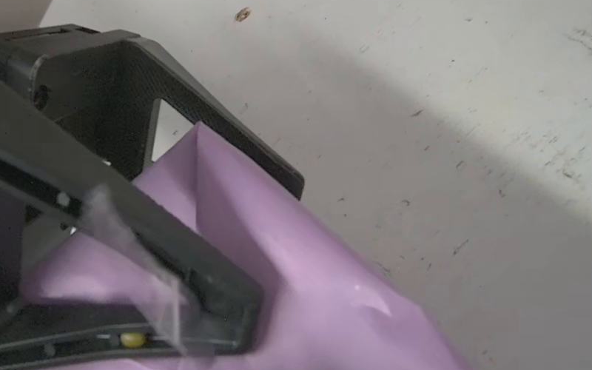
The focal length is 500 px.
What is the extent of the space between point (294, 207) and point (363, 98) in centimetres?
16.5

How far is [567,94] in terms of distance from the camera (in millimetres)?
250

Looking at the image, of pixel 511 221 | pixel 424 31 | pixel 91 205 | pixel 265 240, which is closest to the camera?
pixel 91 205

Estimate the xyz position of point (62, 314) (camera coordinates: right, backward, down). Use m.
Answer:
(-0.055, -0.112, 0.029)

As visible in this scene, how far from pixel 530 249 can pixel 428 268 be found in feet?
0.126

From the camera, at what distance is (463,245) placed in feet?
0.771

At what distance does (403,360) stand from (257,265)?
0.034 m

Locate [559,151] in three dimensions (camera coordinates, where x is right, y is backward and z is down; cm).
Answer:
(10.8, -24.0, -1.6)

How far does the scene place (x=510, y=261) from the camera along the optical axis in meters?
0.227

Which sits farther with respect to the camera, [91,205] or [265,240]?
[265,240]

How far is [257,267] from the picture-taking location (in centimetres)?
11.9

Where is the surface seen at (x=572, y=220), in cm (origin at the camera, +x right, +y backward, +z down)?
(10.5, -22.7, 1.1)

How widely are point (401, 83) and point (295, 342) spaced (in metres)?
0.194

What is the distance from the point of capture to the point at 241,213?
125 mm

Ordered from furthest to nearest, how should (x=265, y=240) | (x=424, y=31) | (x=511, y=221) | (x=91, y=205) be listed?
1. (x=424, y=31)
2. (x=511, y=221)
3. (x=265, y=240)
4. (x=91, y=205)

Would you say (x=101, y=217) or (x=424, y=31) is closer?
(x=101, y=217)

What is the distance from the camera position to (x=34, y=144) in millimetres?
98

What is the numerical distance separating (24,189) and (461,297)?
18.2 cm

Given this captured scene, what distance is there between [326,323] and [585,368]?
137mm

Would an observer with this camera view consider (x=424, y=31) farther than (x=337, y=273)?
Yes

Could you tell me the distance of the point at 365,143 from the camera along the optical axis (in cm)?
26.8

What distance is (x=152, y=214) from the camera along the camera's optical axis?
4.11 inches

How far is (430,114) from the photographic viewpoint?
265 millimetres
